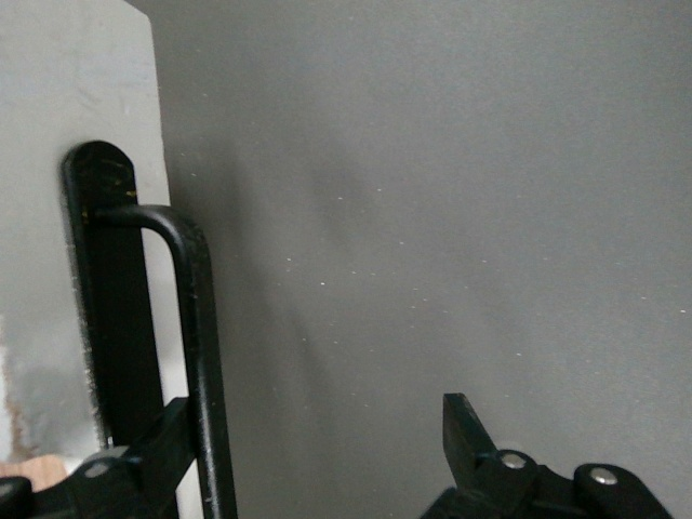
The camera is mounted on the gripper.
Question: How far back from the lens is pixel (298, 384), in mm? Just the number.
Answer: 307

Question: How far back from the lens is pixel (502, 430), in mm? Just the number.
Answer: 285

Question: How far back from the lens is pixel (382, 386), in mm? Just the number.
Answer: 296

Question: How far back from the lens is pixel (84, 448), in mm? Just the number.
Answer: 145

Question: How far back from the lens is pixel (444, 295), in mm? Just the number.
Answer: 277

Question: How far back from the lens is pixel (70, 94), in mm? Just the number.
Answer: 144

